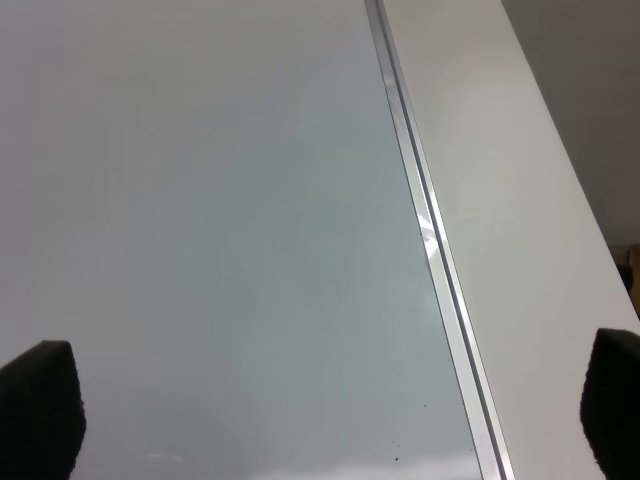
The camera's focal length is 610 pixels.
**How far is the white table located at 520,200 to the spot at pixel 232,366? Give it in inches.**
9.7in.

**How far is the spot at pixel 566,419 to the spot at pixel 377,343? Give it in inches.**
4.7in.

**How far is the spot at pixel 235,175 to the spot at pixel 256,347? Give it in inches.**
5.9in.

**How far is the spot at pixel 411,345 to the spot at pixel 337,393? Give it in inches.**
2.3in.

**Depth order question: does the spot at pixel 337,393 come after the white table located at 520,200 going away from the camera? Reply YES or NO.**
NO.

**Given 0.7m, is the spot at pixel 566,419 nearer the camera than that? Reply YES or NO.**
YES.

